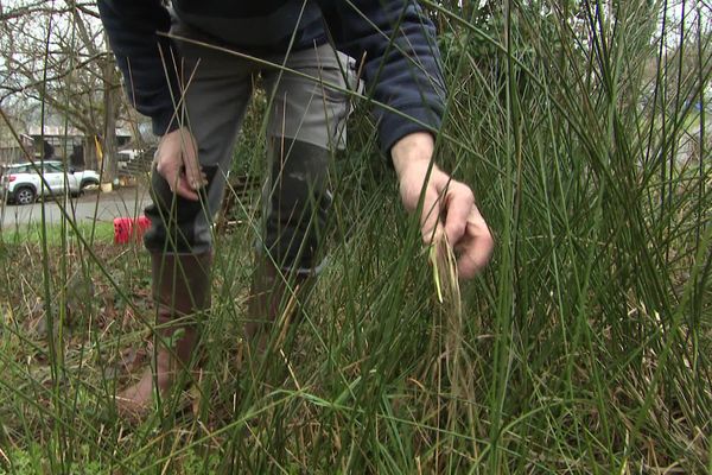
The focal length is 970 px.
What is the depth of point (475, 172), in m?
1.721
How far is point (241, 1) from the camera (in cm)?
207.0
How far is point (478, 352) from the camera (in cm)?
166.1
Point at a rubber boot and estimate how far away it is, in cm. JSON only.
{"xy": [171, 327], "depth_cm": 201.5}
